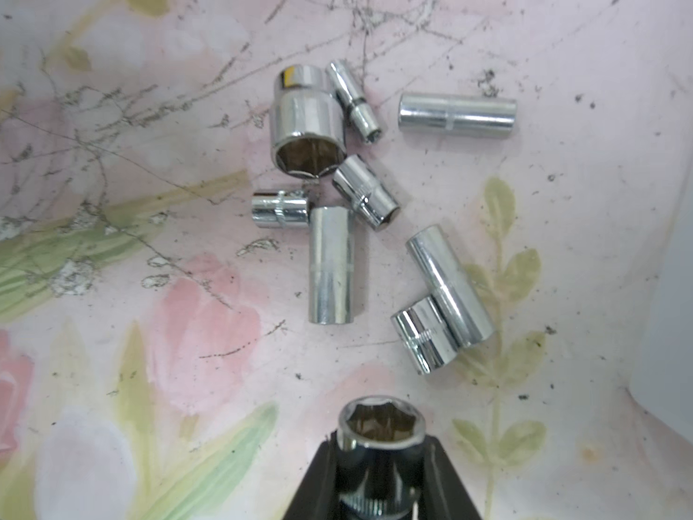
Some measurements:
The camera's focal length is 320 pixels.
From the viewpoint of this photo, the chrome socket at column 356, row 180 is 13 cm away.
